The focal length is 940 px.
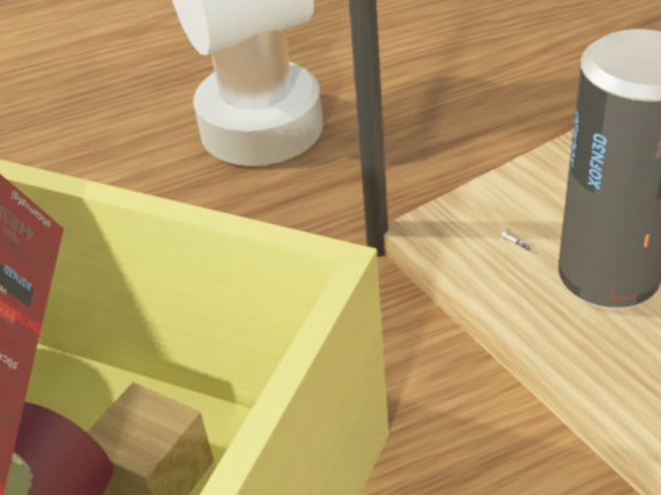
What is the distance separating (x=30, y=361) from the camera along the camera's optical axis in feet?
1.146

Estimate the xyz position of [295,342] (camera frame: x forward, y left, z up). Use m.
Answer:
(0.332, 0.012, -0.033)

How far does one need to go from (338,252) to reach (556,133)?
0.957ft

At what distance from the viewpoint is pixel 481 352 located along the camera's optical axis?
1.565 feet

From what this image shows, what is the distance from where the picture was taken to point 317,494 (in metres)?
0.365

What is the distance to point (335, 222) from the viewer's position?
0.559 m

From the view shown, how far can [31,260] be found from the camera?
14.19 inches

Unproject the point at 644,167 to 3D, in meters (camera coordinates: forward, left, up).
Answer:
(0.403, -0.137, 0.035)

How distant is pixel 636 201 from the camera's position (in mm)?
416

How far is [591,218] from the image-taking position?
43.3cm

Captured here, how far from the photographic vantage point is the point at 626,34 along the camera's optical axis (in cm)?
40.9

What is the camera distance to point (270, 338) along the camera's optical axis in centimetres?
41.5

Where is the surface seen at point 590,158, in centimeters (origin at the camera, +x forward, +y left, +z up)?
(41.4, -11.6, 4.0)
